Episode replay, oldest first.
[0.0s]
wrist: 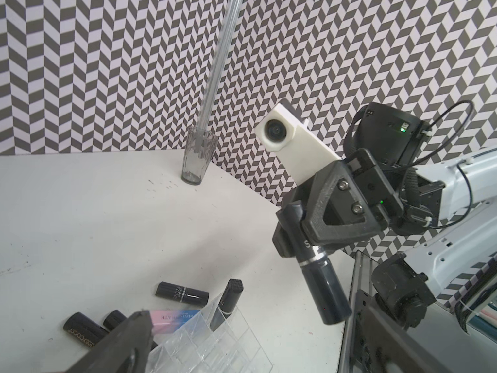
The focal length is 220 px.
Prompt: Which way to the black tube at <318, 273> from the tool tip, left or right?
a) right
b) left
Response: a

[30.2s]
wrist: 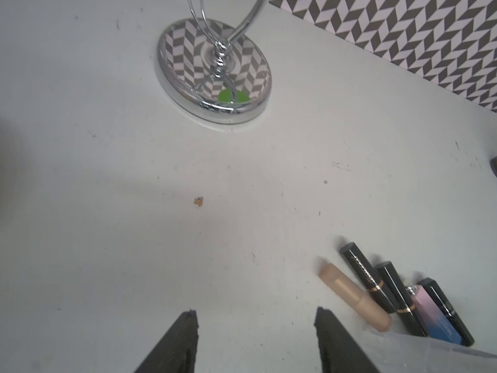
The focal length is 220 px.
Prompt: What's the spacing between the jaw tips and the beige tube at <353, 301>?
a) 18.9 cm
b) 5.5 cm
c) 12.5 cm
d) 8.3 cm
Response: a

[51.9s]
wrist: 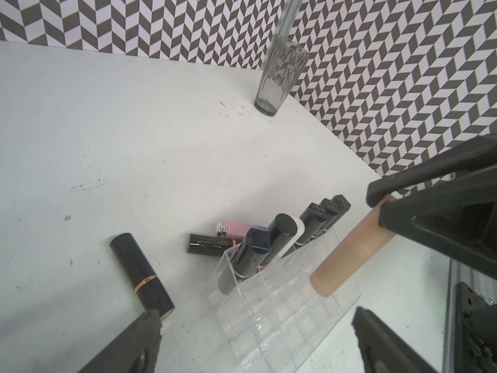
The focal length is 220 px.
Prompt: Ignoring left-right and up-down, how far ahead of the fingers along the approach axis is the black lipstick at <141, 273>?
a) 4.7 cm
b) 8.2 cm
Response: b

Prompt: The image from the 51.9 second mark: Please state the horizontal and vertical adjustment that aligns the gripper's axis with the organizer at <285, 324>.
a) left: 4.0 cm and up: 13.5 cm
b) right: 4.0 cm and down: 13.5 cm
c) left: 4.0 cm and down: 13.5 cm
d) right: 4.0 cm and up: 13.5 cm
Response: b

